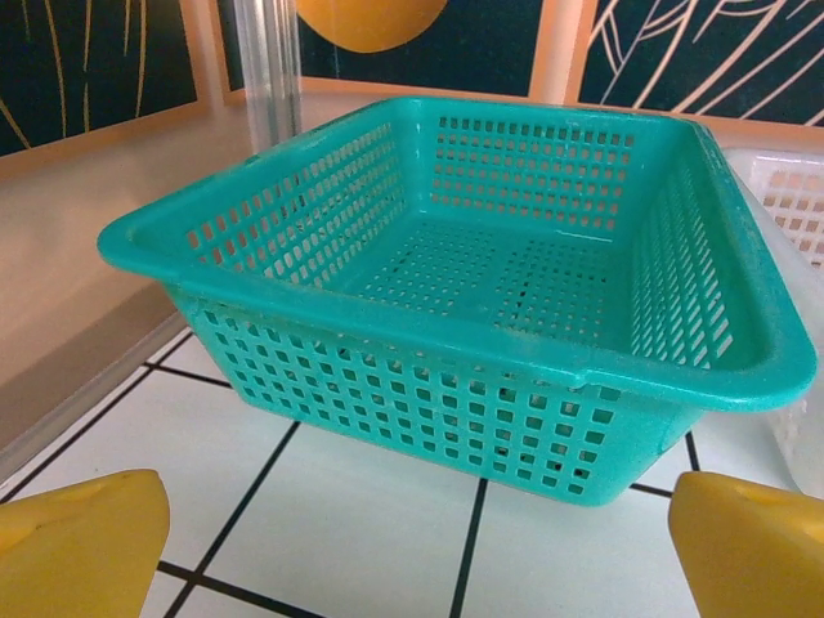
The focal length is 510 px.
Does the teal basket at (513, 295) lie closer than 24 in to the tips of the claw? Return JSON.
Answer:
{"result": true}
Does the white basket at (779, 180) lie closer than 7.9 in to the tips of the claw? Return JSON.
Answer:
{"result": false}
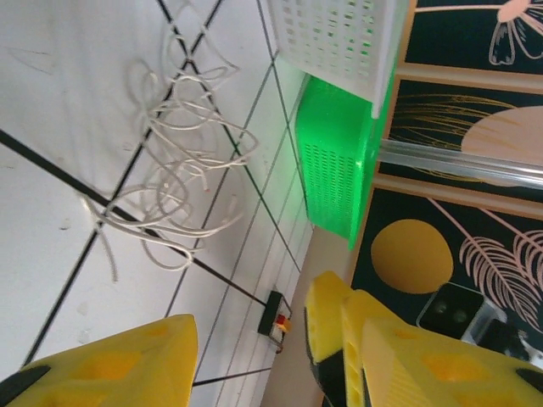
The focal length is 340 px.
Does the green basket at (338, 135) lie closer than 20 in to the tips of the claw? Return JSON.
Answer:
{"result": true}
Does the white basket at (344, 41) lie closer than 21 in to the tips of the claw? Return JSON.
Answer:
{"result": true}
